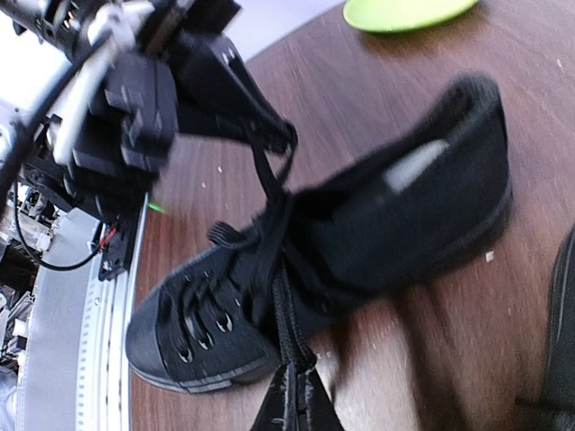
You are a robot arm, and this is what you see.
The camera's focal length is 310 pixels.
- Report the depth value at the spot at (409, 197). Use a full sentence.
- Seen from the camera, the spot at (409, 197) lies at a depth of 0.099 m.
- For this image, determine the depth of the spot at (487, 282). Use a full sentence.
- The camera is separated from the spot at (487, 282) by 0.119 m.
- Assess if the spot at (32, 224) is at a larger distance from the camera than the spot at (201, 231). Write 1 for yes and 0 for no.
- 1
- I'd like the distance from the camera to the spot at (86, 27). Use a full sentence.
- From where the picture was taken, the spot at (86, 27) is about 0.104 m away.
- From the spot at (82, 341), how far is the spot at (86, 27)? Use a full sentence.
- The spot at (86, 27) lies at a distance from the spot at (82, 341) of about 0.352 m.
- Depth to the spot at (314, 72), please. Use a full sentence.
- Judging by eye, the spot at (314, 72) is 0.276 m from the camera.
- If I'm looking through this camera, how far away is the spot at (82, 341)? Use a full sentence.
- The image puts the spot at (82, 341) at a depth of 0.294 m.
